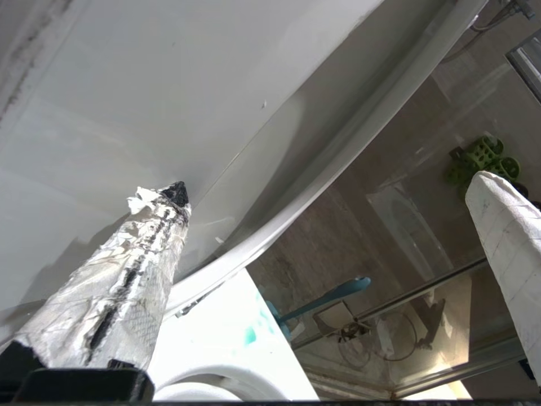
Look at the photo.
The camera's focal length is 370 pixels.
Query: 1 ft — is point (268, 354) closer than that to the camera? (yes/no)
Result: No.
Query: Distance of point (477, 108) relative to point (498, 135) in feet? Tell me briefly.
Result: 0.5 ft or so.
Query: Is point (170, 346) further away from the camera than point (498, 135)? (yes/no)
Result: No.
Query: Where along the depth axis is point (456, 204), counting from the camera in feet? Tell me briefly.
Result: Looks like 5.2 ft.
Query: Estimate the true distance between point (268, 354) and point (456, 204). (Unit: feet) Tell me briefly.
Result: 4.6 ft
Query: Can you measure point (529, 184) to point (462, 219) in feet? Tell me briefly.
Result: roughly 1.0 ft
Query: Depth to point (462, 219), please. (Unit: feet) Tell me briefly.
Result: It's 5.2 ft away.
